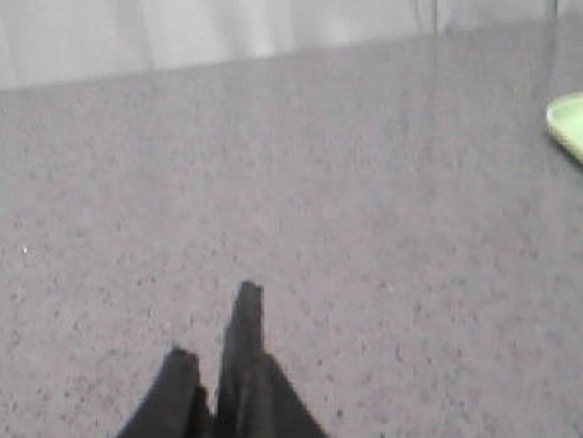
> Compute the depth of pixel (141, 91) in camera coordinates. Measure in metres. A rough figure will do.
0.70m.
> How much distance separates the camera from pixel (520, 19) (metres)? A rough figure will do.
0.78m.
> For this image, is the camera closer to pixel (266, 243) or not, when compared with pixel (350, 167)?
Yes.
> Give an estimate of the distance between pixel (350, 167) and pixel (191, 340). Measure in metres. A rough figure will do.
0.19m.
